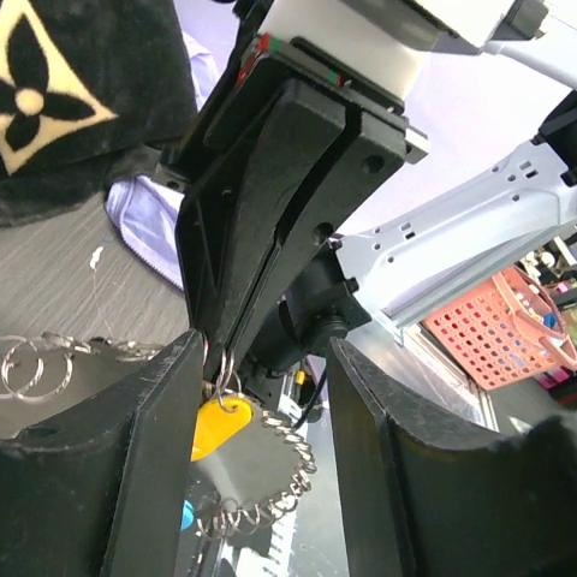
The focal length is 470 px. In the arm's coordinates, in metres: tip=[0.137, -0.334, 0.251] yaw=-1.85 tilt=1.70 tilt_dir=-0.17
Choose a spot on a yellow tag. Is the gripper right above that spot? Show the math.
Yellow tag: at (216, 426)
Spot straight below the gripper: (3, 557)
Offset right in the image ≈ 0.025 m
Offset up in the image ≈ 0.010 m
Image right, in the arm's axes = (cos(yaw), sin(yaw)) = (cos(-1.85), sin(-1.85)) = (-0.276, -0.961)
Image up, in the arm's axes = (-sin(yaw), cos(yaw)) = (0.961, -0.276)
Move = offset right × image right + offset up × image up = 0.025 × (-0.276, -0.961) + 0.010 × (0.961, -0.276) = (0.003, -0.027) m
New position = tip + move = (0.137, -0.334) + (0.003, -0.027) = (0.140, -0.361) m
Length of the move = √(0.003² + (-0.027)²) = 0.027 m
Lined up (within 0.02 m)? 0.027 ≥ 0.02, so no
